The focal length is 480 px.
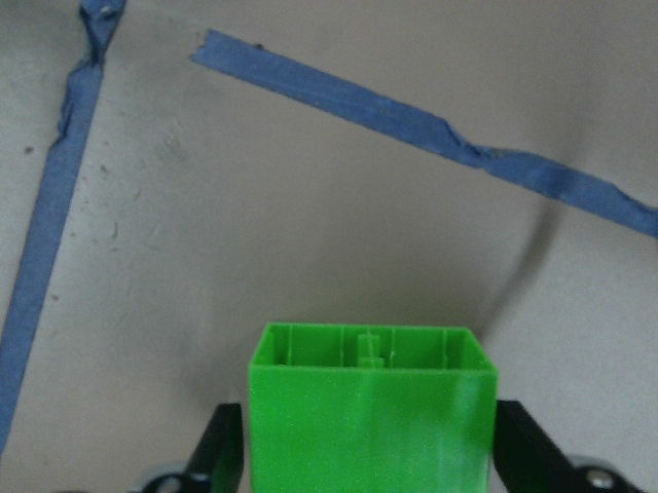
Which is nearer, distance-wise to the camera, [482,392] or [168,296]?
[482,392]

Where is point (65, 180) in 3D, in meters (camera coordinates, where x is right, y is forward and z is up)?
(-0.082, 0.144, 0.019)

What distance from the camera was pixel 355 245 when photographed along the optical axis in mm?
146

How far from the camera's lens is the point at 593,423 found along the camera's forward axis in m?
0.155

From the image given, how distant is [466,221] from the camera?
0.144 metres

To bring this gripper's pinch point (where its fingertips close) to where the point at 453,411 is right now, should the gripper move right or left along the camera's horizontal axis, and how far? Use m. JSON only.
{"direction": "right", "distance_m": 0.019}

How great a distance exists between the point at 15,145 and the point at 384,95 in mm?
111

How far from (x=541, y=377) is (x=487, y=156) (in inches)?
2.87

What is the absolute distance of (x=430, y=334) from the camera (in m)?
0.146

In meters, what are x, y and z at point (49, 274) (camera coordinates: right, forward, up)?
(-0.090, 0.150, -0.010)

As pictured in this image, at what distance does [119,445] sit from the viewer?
160 millimetres

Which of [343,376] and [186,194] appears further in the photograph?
[186,194]

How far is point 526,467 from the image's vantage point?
0.405 feet

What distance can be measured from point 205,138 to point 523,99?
94 millimetres

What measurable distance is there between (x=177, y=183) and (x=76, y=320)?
0.185 feet

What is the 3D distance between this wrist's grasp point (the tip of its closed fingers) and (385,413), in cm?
4.4

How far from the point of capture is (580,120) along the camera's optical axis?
0.452ft

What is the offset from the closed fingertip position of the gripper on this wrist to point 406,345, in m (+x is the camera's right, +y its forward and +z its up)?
(0.011, -0.013, 0.029)

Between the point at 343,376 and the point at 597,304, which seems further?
the point at 597,304

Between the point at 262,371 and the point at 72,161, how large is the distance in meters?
0.087

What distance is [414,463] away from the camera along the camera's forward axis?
0.398ft

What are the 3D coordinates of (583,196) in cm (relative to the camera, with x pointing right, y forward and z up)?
(7.4, 14.2, 1.4)

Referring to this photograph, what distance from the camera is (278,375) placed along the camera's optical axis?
11.7 cm

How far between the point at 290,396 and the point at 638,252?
113 mm
